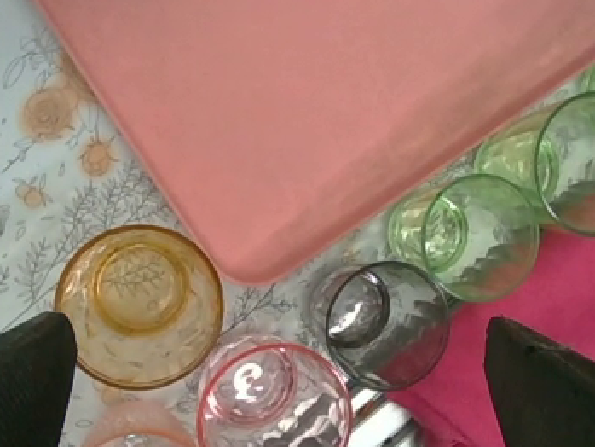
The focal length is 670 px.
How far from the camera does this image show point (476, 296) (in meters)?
0.389

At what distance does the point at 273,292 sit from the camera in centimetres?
43.7

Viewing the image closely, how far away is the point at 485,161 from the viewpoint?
17.58 inches

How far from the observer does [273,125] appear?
0.430 m

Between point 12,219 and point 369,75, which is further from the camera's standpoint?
point 369,75

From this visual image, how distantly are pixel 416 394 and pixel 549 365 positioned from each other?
320mm

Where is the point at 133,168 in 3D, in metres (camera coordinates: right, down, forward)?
(-0.102, -0.034, 0.413)

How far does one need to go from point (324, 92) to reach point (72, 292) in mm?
203

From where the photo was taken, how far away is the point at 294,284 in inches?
17.31

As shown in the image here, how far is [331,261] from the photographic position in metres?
0.446

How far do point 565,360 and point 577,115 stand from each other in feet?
1.072

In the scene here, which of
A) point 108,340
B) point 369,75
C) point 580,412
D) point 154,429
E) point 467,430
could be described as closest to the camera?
point 580,412

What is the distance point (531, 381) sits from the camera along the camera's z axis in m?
0.122

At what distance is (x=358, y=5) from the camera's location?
0.442m

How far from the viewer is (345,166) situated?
1.452 ft

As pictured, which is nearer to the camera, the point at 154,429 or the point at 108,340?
the point at 154,429

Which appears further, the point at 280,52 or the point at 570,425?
the point at 280,52

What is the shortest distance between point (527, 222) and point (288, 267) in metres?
0.147

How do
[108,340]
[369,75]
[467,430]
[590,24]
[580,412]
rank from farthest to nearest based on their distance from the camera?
[590,24], [369,75], [467,430], [108,340], [580,412]

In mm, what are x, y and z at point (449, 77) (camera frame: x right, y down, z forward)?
(102, -98, 458)

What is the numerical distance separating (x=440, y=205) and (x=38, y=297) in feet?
0.818

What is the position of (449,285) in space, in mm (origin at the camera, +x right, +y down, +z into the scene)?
(89, 37, 395)

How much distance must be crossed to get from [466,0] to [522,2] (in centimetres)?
4.2
